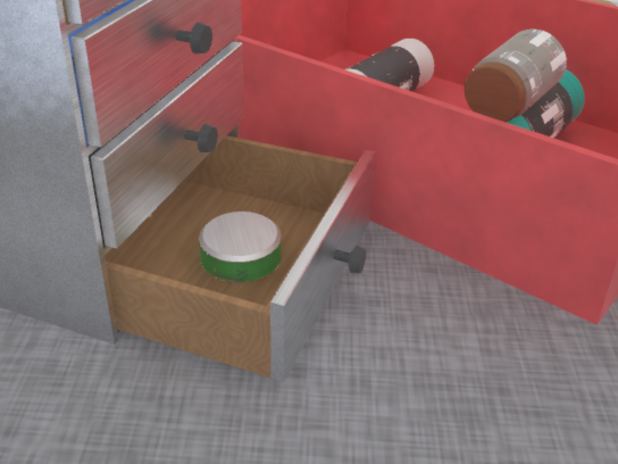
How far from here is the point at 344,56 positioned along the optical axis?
1.236 metres

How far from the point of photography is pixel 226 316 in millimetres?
623

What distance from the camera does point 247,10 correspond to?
1027mm

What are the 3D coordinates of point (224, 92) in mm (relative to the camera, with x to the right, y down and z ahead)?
(-89, -146, 756)

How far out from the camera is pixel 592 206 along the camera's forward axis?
0.666 meters

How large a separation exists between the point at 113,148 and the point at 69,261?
0.395 feet

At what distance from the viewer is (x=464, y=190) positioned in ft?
2.453

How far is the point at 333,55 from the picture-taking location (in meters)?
1.240

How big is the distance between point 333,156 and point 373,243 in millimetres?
112

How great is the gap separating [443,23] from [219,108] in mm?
508

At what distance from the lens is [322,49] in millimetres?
1209

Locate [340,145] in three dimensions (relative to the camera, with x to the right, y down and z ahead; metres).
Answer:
(0.035, -0.099, 0.828)

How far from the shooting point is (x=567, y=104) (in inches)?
37.63
